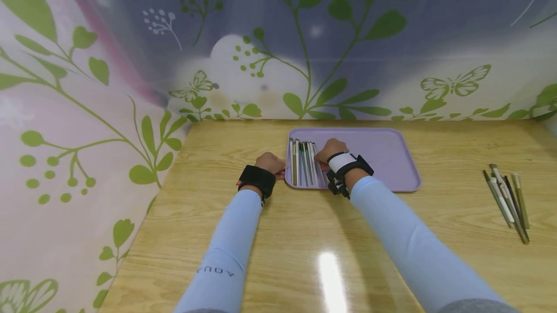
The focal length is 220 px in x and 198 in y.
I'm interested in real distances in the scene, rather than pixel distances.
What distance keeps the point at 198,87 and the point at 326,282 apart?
22.54 inches

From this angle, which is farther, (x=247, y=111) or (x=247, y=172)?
(x=247, y=111)

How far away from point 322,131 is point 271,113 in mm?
158

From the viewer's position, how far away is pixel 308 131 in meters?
0.630

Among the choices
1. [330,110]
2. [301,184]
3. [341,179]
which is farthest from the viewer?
[330,110]

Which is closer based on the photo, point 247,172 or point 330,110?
point 247,172

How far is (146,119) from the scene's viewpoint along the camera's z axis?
0.485m

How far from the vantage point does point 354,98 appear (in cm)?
53.8

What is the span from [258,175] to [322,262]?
209 mm

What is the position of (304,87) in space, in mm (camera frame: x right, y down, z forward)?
(64, -187, 533)

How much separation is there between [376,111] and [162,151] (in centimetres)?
55.1

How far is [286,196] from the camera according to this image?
49.9 centimetres

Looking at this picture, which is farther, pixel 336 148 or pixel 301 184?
pixel 301 184

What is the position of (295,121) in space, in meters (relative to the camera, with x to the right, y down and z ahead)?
(0.050, -0.119, 0.666)

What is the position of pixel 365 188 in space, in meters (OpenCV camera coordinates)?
(0.138, 0.057, 0.348)

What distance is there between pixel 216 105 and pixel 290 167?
11.96 inches

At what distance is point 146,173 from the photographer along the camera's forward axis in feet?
1.579

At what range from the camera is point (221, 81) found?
1.861 feet

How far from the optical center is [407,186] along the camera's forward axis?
485 mm

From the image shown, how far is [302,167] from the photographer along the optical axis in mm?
548

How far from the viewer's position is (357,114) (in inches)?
23.16

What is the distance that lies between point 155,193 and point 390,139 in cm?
61.1

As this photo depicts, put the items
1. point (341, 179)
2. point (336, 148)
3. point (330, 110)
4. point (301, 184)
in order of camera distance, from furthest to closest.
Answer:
point (330, 110) → point (301, 184) → point (336, 148) → point (341, 179)
